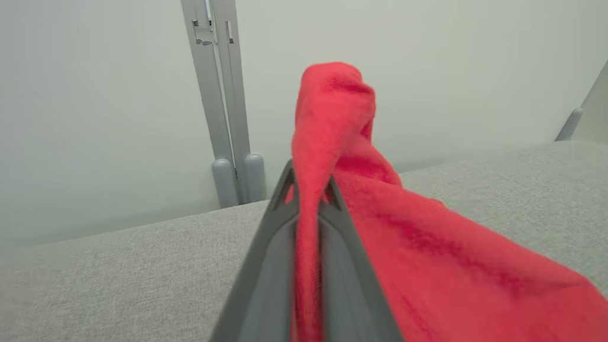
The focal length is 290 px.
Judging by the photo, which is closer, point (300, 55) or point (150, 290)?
point (150, 290)

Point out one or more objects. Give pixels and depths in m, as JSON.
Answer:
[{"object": "pale wall", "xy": [422, 17], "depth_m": 0.508}]

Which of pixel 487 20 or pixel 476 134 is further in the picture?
pixel 476 134

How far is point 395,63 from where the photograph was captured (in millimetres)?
553

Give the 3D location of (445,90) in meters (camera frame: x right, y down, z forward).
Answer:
(0.310, -0.177, 0.623)

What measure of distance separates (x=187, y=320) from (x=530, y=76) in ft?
2.74

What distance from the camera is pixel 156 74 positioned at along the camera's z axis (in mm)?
455

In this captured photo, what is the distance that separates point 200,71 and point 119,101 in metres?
0.14

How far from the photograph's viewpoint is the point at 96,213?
1.920 ft

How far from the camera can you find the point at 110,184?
0.55 m

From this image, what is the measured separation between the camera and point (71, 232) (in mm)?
593

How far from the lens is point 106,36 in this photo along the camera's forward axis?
1.318 feet

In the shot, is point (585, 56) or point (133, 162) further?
point (585, 56)

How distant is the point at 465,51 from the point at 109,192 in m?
0.77

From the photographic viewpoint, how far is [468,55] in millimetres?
583

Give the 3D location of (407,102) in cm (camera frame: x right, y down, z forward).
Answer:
(22.5, -14.8, 61.7)

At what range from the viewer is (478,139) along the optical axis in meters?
0.75

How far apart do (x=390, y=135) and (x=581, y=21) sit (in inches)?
19.55
